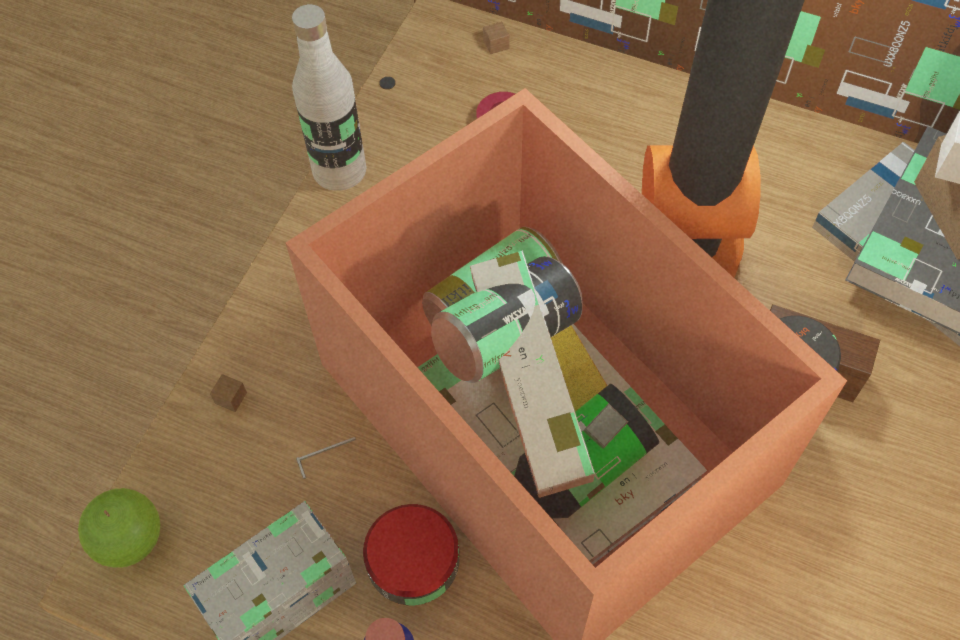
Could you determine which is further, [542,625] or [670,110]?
[670,110]

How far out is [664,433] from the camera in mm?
1038

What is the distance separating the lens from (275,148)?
2.369m

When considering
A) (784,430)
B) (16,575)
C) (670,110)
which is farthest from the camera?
(16,575)

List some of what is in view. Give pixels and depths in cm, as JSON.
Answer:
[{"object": "bottle", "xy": [326, 105], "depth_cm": 109.4}, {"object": "can", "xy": [411, 554], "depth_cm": 97.6}]

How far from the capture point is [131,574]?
100.7 cm

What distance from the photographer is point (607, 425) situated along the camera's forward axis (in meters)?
0.936

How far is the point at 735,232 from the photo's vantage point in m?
1.050

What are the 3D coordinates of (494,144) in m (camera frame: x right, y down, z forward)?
(0.013, -0.159, 1.003)

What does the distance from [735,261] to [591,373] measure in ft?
0.684

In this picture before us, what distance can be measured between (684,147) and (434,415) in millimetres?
336

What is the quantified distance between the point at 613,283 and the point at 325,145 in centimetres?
33.5

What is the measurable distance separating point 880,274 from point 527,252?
35.5 cm

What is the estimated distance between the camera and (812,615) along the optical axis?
98.0 centimetres

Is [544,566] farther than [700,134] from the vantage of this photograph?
No

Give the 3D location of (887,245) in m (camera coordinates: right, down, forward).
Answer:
(0.402, -0.074, 1.096)

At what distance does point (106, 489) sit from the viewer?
1.994 metres

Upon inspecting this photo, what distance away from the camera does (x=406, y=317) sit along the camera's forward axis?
1.129m
